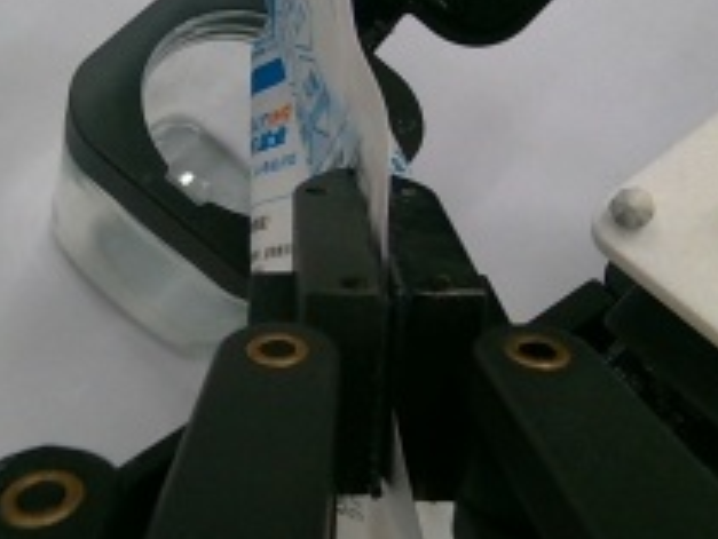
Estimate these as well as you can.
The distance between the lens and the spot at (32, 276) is 22 cm.
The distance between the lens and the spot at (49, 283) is 22 cm.
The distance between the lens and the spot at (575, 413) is 7 cm.
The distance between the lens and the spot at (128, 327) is 22 cm.
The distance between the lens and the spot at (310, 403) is 7 cm.
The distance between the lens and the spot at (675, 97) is 38 cm.
